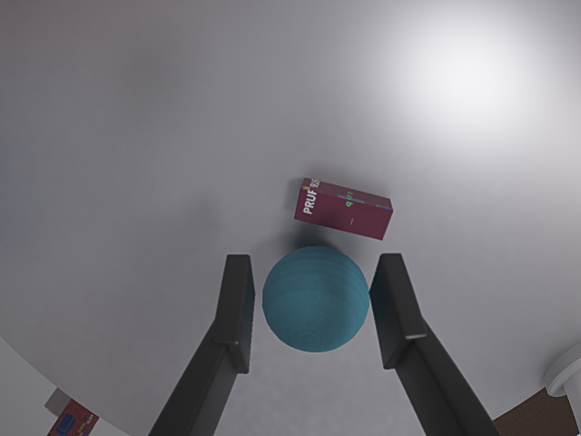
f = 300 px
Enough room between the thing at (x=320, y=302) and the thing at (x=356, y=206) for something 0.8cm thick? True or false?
True
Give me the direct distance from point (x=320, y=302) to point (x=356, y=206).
Around 5.5cm
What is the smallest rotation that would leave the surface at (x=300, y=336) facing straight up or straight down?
Around 9°
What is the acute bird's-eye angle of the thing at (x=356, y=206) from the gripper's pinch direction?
Around 10°
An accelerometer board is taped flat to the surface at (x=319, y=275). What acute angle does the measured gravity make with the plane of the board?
Around 26°
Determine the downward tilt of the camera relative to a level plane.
Around 60°
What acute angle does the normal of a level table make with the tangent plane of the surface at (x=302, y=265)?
Around 13°
